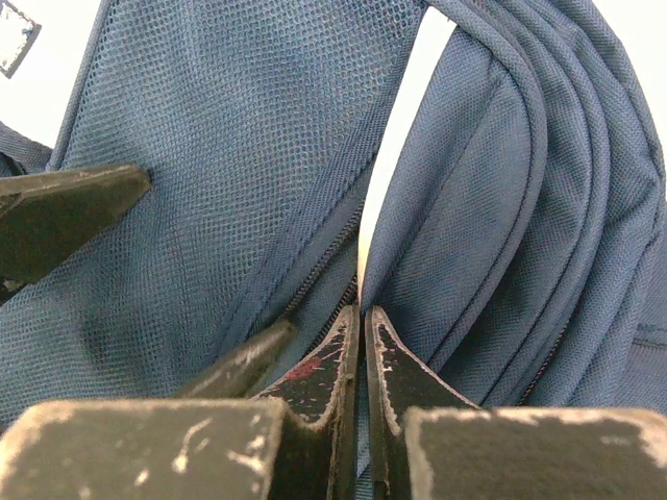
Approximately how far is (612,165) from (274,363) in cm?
12.4

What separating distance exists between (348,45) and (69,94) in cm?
11.4

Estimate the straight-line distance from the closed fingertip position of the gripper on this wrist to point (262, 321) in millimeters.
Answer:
36

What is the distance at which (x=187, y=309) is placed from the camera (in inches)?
6.71

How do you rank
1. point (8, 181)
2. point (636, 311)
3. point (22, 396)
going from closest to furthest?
point (636, 311)
point (8, 181)
point (22, 396)

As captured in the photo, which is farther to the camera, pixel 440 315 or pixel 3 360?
pixel 3 360

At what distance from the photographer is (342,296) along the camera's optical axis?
0.152m

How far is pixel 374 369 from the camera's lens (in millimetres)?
94

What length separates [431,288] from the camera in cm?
13.8

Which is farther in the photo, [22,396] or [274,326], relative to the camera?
[22,396]

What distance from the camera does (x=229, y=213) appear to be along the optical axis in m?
0.160

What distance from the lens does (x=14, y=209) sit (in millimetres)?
145

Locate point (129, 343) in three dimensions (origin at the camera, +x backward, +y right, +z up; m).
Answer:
(-0.182, -0.078, -0.036)

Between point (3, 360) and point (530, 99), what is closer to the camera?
point (530, 99)

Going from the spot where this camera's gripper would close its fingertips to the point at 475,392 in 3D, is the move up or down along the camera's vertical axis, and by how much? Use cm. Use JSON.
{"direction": "down", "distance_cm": 2.2}

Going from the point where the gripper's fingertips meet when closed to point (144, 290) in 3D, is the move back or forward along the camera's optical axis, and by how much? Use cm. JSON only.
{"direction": "forward", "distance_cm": 3.0}

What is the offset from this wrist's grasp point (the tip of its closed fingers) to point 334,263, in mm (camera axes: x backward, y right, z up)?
(-2, -10, 17)

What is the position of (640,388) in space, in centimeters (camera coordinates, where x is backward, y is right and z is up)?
(-13.2, 9.7, -4.4)

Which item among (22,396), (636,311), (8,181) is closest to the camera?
(636,311)

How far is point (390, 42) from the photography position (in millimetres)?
139

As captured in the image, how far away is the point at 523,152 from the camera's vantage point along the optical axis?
0.128 metres

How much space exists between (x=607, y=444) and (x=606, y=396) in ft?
0.380

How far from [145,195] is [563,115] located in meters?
0.149

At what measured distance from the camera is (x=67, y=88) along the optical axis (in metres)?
0.184

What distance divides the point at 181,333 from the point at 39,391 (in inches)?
2.81

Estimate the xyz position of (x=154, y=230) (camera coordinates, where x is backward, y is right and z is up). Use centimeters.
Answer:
(-17.6, -6.7, 0.7)

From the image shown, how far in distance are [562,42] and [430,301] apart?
0.088m
